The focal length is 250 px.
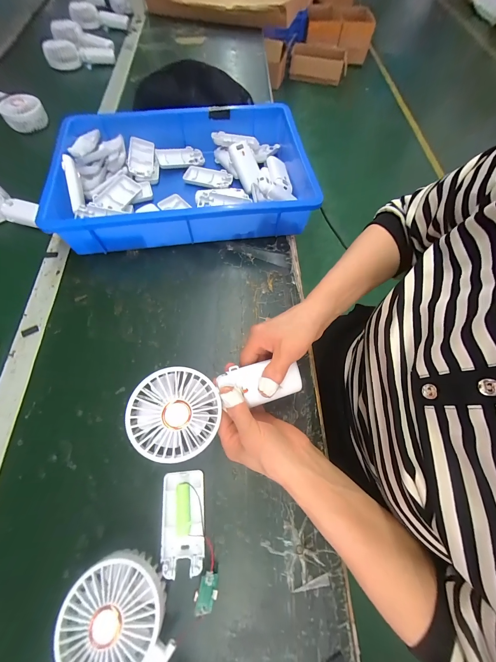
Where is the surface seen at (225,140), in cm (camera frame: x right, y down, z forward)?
(-4.7, -39.6, 51.8)

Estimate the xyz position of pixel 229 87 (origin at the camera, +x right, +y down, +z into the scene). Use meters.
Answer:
(-0.046, -0.600, 0.614)

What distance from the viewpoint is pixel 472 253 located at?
7.90 inches

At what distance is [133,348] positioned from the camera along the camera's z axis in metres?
0.374

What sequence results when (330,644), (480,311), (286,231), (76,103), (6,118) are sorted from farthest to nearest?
(76,103) > (6,118) > (286,231) > (330,644) > (480,311)

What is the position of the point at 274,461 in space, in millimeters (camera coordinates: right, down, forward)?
(25, 121, 231)

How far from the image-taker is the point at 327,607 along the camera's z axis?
0.842 ft

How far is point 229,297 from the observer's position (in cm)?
40.4

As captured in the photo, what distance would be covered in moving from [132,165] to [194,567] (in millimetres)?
649

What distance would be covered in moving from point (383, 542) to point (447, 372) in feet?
0.555

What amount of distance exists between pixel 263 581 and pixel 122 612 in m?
0.135

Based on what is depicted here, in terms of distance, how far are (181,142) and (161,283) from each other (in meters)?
0.340

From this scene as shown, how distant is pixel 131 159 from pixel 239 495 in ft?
2.071

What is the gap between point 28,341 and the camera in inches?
14.46

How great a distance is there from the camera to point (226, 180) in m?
0.506

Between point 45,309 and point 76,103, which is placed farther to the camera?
point 76,103

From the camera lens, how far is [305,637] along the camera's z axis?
0.816 ft

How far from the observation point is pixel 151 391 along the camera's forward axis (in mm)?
232

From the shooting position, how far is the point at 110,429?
1.049 ft

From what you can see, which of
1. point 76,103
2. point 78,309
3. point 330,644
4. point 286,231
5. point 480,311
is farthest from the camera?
point 76,103

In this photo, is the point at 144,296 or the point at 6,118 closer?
the point at 144,296

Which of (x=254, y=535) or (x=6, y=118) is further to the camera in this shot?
(x=6, y=118)

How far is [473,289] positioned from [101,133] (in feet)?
2.196
